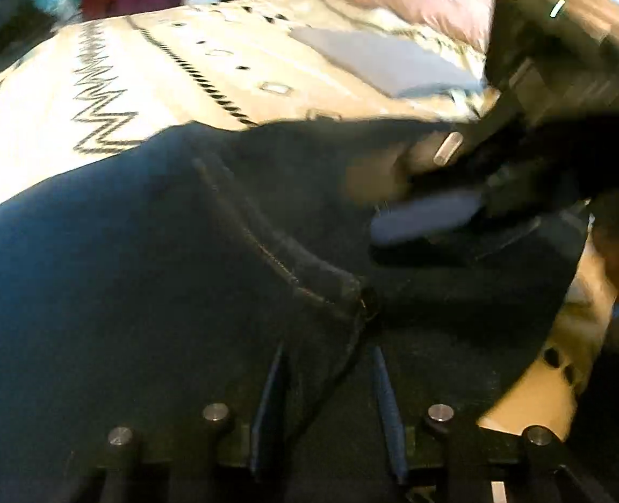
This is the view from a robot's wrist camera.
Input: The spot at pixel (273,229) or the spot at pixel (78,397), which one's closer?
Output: spot at pixel (78,397)
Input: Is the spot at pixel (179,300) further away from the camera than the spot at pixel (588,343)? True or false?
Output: false
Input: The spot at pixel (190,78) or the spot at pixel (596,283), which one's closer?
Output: spot at pixel (596,283)
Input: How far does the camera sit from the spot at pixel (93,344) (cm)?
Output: 12.8
